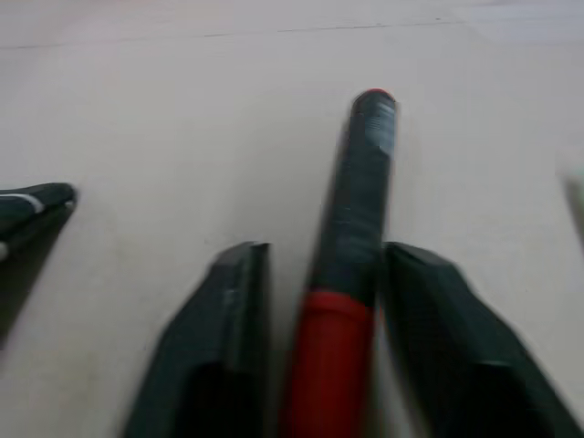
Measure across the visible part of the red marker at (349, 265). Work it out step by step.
True size ≈ 1.6 cm
Opposite edges: (313, 260), (378, 269)
Size in the image = √((378 - 313)² + (269 - 260)²) = 66 px
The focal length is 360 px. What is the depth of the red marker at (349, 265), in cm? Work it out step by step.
Distance from the camera = focal length · true size / size in the image = 360 · 1.6 / 66 = 8.7 cm
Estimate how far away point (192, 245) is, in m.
0.108
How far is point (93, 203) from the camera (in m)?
0.121
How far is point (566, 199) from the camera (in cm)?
11.5
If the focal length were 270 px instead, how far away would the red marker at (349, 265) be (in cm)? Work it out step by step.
Distance from the camera = focal length · true size / size in the image = 270 · 1.6 / 66 = 6.5 cm
